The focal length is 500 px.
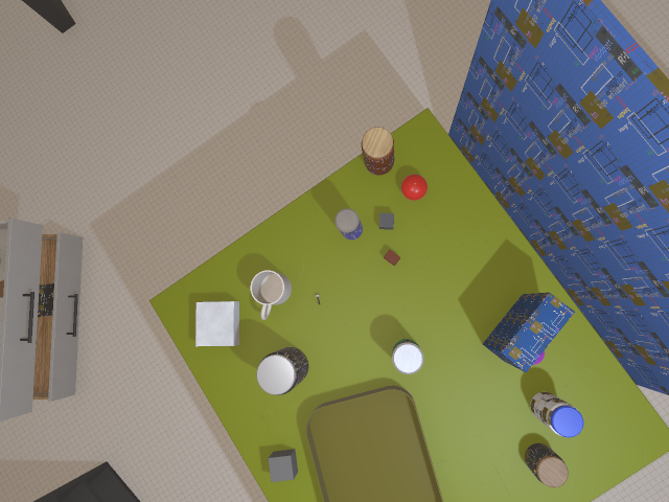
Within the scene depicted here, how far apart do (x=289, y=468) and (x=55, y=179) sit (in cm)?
153.6

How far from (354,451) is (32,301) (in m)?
1.090

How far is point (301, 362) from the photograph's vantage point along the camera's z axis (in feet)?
3.621

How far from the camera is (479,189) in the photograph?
1.175 m

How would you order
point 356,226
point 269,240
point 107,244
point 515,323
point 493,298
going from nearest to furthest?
point 515,323 → point 356,226 → point 493,298 → point 269,240 → point 107,244

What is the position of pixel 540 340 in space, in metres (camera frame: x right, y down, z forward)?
(0.387, 0.167, 0.930)

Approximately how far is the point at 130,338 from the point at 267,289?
92.8 cm

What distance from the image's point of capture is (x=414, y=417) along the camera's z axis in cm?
113.6

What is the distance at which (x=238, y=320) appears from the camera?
1.206m

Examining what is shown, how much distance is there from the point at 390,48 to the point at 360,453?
1432 mm

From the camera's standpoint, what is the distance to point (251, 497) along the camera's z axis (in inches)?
69.08

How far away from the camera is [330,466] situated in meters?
1.146

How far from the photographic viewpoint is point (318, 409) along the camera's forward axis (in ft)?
3.659

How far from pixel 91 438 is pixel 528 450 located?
1553 mm

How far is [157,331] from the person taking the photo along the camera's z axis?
1.860 meters

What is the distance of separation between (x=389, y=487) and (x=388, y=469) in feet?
0.135

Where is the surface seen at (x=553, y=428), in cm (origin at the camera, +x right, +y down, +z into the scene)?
(42.5, 34.4, 96.4)

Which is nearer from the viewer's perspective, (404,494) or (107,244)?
(404,494)

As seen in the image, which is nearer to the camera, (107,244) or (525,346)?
(525,346)

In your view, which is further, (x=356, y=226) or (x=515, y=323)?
(x=356, y=226)

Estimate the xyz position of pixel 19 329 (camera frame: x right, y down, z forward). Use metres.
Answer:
(-0.962, 0.241, 1.515)

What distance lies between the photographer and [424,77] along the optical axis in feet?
6.032

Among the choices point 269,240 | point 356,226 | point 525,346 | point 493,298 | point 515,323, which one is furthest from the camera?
point 269,240
